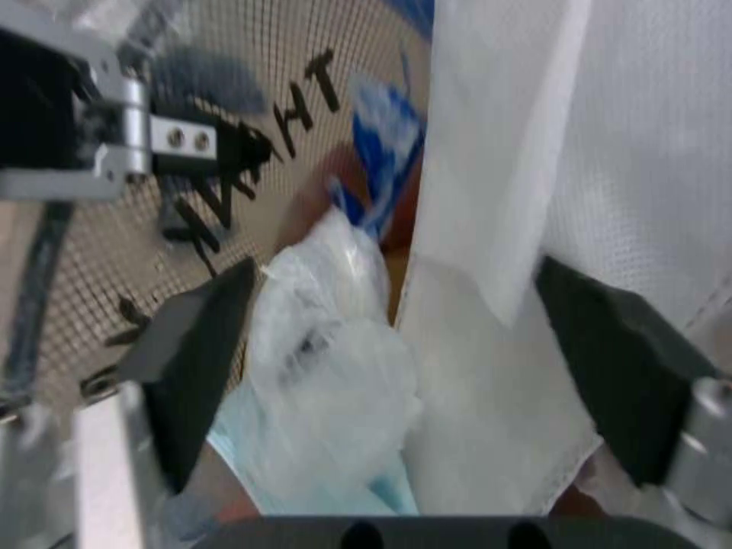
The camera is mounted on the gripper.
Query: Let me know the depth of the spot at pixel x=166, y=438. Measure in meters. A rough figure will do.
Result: Roughly 0.08 meters
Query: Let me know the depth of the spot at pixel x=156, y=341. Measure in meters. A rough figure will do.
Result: Roughly 0.08 meters
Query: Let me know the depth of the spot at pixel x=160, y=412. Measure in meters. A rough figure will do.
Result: Roughly 0.08 meters
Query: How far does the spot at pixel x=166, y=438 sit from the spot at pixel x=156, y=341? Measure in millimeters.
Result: Roughly 17 millimeters
